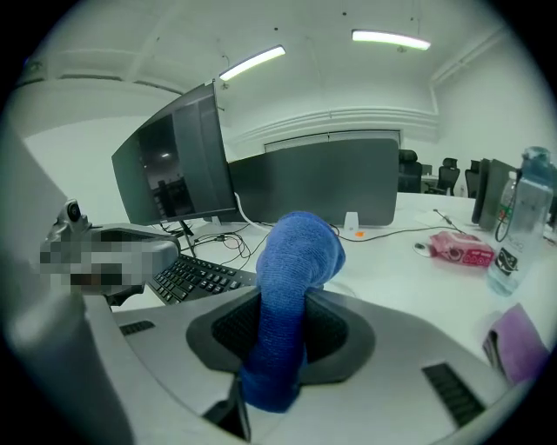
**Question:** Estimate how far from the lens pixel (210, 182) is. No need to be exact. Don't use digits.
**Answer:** thirty-two centimetres

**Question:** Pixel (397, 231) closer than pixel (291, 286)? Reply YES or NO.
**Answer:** NO

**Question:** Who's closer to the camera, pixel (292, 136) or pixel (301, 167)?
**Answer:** pixel (301, 167)

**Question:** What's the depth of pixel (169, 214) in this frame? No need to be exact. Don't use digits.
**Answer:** thirty-eight centimetres

